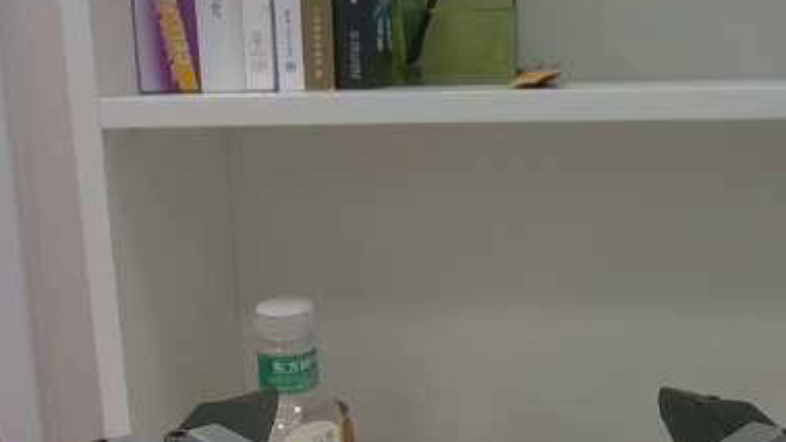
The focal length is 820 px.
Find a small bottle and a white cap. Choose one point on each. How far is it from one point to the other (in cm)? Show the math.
Small bottle: at (312, 434), depth ~ 54.2 cm
White cap: at (285, 320), depth ~ 53.5 cm
Offset across the image ~ 7.8 cm
Depth offset = 54.2 - 53.5 = 0.7 cm
Total distance = sqrt(offset across the image**2 + depth offset**2) = sqrt(7.8**2 + 0.7**2) = 7.8 cm
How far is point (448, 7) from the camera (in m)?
0.574
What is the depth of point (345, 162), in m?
0.728
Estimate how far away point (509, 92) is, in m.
0.471
